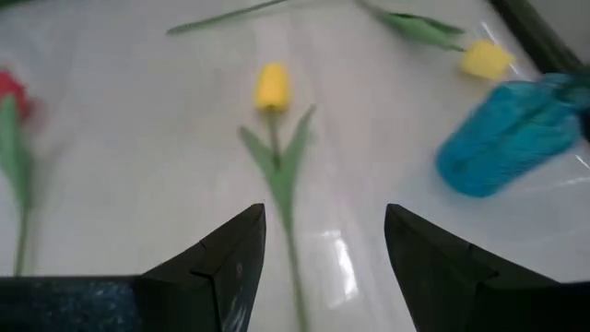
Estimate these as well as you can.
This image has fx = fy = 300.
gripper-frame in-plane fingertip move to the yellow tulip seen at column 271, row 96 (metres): left by 0.04, up by 0.02
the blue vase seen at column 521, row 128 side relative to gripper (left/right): right
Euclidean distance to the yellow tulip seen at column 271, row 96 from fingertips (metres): 0.19
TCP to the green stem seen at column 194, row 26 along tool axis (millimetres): 293
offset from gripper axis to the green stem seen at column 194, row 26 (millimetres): left by 136, up by 89
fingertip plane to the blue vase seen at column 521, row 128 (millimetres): 96
